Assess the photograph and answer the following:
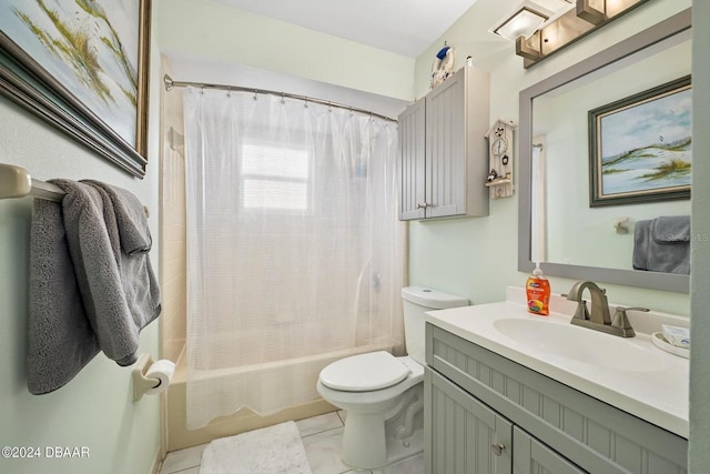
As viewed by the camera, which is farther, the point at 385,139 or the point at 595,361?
the point at 385,139

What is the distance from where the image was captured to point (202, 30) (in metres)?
1.54

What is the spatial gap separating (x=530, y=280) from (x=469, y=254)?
44 centimetres

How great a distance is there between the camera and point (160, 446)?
1.46 metres

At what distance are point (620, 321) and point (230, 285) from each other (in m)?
1.70

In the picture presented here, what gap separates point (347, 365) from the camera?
1.55 meters

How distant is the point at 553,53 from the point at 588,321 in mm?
1074

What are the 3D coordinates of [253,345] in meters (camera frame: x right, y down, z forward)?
(-0.59, 0.64, 1.64)

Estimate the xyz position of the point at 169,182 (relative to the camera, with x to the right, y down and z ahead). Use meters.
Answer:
(-1.08, -0.31, 1.63)

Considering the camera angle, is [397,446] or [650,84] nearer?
[650,84]

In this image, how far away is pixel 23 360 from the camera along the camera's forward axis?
18.3 inches

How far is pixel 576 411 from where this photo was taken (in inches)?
25.8

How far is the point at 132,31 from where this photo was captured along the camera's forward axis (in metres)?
1.00

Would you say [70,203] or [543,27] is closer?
[70,203]

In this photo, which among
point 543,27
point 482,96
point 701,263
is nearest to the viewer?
point 701,263

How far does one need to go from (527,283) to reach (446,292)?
1.99 feet

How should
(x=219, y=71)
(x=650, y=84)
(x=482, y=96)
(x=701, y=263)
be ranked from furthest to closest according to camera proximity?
(x=219, y=71) > (x=482, y=96) > (x=650, y=84) > (x=701, y=263)

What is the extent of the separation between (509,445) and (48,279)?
114 centimetres

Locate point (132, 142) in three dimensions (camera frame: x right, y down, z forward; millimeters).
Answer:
(-806, -342, 1020)

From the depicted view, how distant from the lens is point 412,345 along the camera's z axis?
1.69 m

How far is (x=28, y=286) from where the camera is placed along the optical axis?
48 cm

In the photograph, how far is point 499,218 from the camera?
140 cm

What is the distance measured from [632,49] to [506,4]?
68 cm
